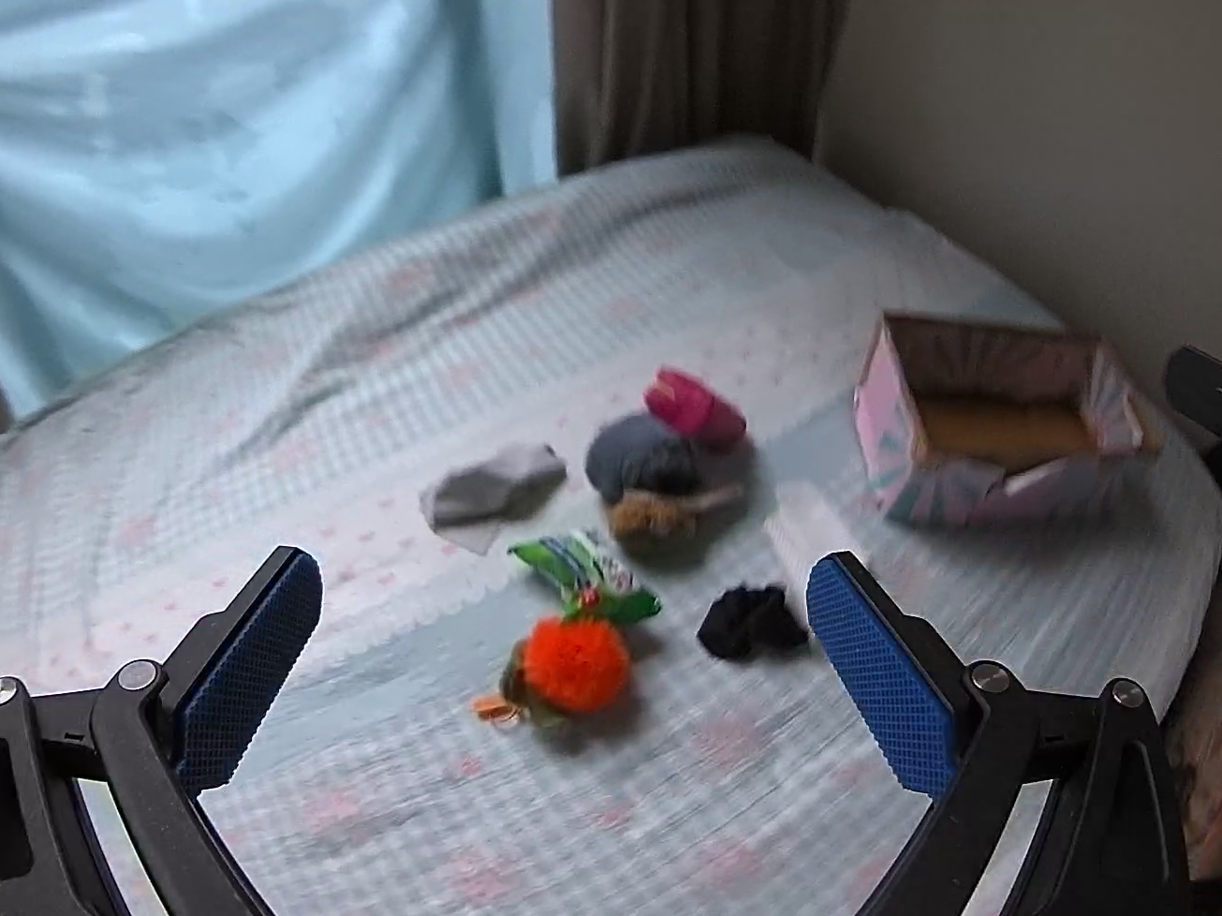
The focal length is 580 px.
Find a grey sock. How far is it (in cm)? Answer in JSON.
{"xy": [494, 484], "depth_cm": 48.5}
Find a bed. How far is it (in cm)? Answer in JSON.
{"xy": [287, 417], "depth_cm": 58.4}
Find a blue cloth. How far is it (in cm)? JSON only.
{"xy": [193, 98], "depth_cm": 69.1}
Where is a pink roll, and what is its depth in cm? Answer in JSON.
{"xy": [694, 405], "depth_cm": 46.5}
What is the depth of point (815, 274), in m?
0.718
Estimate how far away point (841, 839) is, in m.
0.274
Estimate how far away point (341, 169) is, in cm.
91.5
